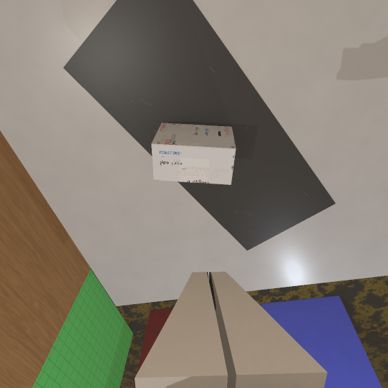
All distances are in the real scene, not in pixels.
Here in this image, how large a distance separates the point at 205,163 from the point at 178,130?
8.2 centimetres

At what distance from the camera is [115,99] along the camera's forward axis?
17.63 inches

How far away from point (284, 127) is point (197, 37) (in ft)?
0.663

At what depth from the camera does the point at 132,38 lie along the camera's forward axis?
0.398 m

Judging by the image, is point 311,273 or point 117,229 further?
point 311,273

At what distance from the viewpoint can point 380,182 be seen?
50.5 cm

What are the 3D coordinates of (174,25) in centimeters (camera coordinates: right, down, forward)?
(-2.8, -24.5, 38.6)

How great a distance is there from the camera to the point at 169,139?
40.0 centimetres

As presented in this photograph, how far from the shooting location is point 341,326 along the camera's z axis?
149.1cm

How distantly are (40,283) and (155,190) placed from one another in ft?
1.495

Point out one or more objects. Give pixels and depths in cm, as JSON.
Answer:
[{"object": "box", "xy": [193, 154], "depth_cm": 38.9}]

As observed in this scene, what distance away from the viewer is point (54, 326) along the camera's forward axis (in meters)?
0.743

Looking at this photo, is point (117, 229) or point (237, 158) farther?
point (117, 229)

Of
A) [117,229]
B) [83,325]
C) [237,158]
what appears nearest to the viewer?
[237,158]

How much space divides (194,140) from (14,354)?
2.125ft

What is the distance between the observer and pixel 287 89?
425 mm

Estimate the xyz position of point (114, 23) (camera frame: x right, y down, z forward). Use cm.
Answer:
(-11.7, -25.0, 38.9)

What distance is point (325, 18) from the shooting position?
37.2 cm
